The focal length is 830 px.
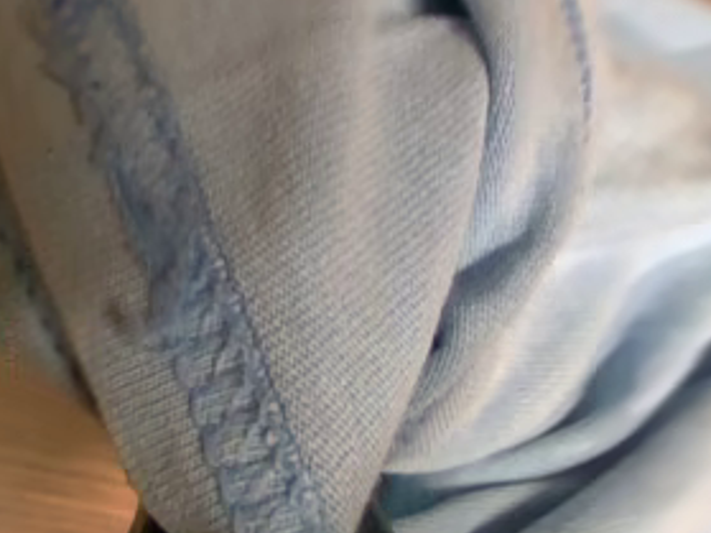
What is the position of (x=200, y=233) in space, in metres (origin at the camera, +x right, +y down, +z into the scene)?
(-0.015, -0.003, 0.081)

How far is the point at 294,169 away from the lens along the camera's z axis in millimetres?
87

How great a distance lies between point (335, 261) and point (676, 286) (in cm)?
14.8

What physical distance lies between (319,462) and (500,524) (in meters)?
0.153

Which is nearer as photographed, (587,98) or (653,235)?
(587,98)

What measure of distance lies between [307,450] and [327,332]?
1.1 centimetres

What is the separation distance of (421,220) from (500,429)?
0.376 ft

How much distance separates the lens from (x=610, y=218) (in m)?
0.189

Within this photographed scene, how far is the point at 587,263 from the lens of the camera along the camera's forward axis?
0.192 m

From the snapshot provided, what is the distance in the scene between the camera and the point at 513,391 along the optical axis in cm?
19.4

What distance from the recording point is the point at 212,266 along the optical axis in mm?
80

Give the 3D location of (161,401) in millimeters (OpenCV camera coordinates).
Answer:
(-18, 12, 77)

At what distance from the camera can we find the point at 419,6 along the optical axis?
14.1 centimetres

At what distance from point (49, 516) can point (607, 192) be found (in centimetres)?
15.1

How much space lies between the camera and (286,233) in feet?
0.275

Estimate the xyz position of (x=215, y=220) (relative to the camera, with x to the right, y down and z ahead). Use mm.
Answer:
(-14, -5, 82)

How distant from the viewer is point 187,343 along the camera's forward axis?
77mm

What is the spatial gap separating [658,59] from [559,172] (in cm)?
5.6

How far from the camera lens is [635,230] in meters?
0.194
